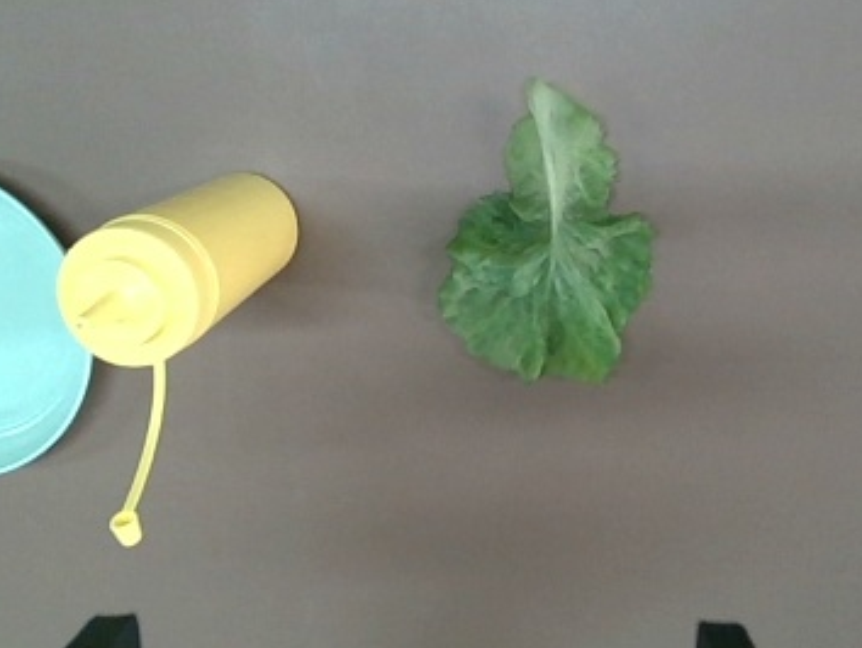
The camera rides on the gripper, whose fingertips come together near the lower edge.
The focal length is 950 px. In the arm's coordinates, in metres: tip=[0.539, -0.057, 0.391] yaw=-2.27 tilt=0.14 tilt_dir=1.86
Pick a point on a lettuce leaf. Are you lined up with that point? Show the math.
Lettuce leaf: at (546, 283)
Spot straight below the gripper: (517, 247)
Gap right in the image ≈ 0.017 m
Gap up in the image ≈ -0.021 m
Image right, in the arm's axes = (cos(yaw), sin(yaw)) = (cos(-2.27), sin(-2.27)) = (-0.644, -0.765)
Image up, in the arm's axes = (-sin(yaw), cos(yaw)) = (0.765, -0.644)
Move = gap right × image right + gap up × image up = 0.017 × (-0.644, -0.765) + (-0.021) × (0.765, -0.644) = (-0.027, 0.001) m
New position = tip + move = (0.539, -0.057) + (-0.027, 0.001) = (0.512, -0.056) m
Distance to move = √((-0.027)² + 0.001²) = 0.027 m
Lined up (within 0.02 m)? 0.027 ≥ 0.02, so no
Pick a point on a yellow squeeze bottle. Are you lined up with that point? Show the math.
Yellow squeeze bottle: at (157, 274)
Spot straight below the gripper: (517, 247)
Gap right in the image ≈ -0.144 m
Gap up in the image ≈ 0.017 m (measured in the arm's xy plane; from this camera angle, the point appears below the landing spot)
Image right, in the arm's axes = (cos(yaw), sin(yaw)) = (cos(-2.27), sin(-2.27)) = (-0.644, -0.765)
Image up, in the arm's axes = (-sin(yaw), cos(yaw)) = (0.765, -0.644)
Move = gap right × image right + gap up × image up = -0.144 × (-0.644, -0.765) + 0.017 × (0.765, -0.644) = (0.106, 0.099) m
New position = tip + move = (0.539, -0.057) + (0.106, 0.099) = (0.645, 0.042) m
Distance to move = √(0.106² + 0.099²) = 0.145 m
Lined up (within 0.02 m)? 0.145 ≥ 0.02, so no
